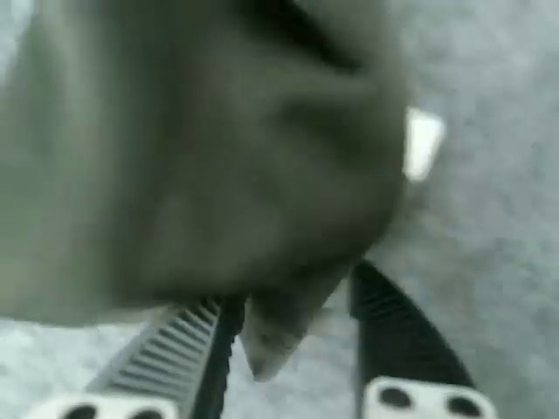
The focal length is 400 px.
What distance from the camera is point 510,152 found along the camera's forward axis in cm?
10.2

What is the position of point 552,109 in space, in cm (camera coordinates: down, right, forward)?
(-2.4, 6.8, 9.7)

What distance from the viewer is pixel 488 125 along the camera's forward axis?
99 mm

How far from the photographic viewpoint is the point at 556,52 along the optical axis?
0.298 ft

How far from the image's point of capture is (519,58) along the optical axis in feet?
0.302

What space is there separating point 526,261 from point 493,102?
5.0 centimetres

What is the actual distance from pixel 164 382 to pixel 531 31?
11.1cm

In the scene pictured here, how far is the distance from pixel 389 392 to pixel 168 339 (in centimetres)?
5.1

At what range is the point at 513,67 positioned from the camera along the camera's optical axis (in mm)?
93

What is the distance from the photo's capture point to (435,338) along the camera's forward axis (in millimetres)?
93

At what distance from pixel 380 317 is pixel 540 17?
0.078 m

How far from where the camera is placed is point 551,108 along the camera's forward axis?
9.6cm

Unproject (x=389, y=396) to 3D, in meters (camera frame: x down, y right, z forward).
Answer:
(0.036, 0.022, 0.075)

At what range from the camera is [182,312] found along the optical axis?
0.105 m

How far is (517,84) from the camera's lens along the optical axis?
94 millimetres

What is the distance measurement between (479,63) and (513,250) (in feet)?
0.183

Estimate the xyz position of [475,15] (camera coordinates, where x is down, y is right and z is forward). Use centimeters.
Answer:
(-4.3, 4.6, 8.9)
